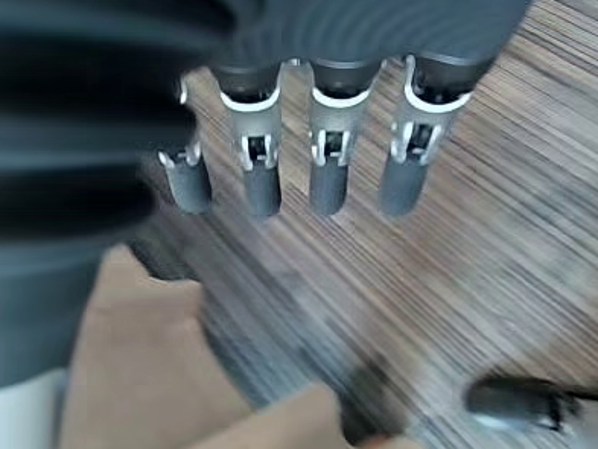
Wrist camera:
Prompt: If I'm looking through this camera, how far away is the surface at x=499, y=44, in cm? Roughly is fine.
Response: 10

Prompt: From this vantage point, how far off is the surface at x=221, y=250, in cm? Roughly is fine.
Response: 85

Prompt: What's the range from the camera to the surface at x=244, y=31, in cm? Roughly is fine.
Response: 7

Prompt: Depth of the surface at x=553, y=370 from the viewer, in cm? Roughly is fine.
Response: 56

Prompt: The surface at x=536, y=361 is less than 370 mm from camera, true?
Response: no

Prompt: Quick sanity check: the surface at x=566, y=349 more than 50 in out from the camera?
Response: no

